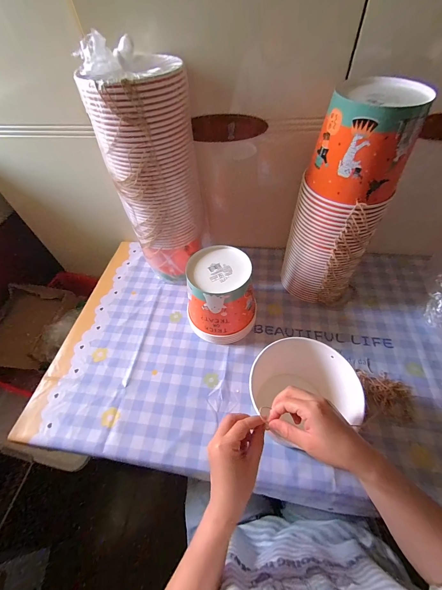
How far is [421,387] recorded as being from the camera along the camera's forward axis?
501 millimetres

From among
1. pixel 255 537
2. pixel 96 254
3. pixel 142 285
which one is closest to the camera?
pixel 255 537

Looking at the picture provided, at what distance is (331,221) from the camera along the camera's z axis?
1.500 feet

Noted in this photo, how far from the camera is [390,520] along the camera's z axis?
0.993 ft

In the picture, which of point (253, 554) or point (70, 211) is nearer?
point (253, 554)

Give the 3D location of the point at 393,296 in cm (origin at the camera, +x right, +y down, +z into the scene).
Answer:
(45.0, 0.3, 64.2)

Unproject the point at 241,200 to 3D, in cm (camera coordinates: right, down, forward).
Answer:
(7.4, -34.4, 89.4)

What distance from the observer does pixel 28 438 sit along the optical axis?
0.47 metres

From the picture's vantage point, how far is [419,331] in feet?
1.88

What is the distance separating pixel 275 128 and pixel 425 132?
1.282 ft

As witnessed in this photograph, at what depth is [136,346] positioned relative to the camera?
1.909 feet

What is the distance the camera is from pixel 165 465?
43.6 centimetres

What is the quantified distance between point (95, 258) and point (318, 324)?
1.01m

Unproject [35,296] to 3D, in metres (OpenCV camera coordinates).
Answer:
(-0.737, 0.007, 0.981)

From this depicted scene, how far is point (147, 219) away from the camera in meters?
0.52

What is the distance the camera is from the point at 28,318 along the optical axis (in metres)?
0.95

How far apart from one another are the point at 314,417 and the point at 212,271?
0.31 metres

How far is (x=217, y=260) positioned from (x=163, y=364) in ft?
0.86

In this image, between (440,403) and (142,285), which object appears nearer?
(440,403)

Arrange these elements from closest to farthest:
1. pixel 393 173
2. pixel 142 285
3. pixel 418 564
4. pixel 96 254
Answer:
pixel 418 564 → pixel 393 173 → pixel 142 285 → pixel 96 254

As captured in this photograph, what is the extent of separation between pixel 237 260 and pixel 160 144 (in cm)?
24.6

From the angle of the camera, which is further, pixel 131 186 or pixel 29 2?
pixel 29 2

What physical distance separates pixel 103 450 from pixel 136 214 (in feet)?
1.51
